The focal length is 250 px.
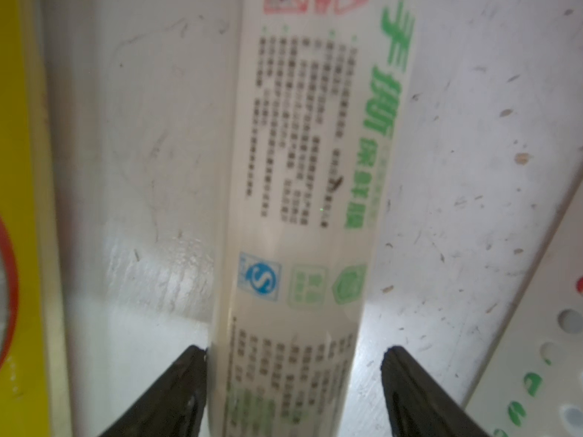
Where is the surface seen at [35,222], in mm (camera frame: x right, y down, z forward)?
(-80, 1, 79)

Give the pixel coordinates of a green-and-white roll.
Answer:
[299, 189]

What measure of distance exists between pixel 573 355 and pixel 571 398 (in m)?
0.014

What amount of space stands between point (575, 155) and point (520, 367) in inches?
3.59

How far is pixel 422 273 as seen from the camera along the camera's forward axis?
0.371 feet

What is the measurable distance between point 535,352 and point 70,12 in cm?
21.5

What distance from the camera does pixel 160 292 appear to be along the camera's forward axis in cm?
10.6

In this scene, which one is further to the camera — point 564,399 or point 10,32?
point 564,399

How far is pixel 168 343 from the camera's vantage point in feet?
0.367

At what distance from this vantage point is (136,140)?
0.092 metres

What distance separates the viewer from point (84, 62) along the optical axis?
0.085 m

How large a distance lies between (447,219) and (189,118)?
0.113 metres

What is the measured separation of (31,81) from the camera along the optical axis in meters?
0.074

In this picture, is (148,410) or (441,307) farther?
(441,307)

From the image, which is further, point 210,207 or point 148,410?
point 210,207

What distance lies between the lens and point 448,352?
0.124m

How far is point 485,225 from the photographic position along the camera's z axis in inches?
4.33

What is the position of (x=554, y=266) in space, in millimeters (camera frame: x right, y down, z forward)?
(116, 20, 107)
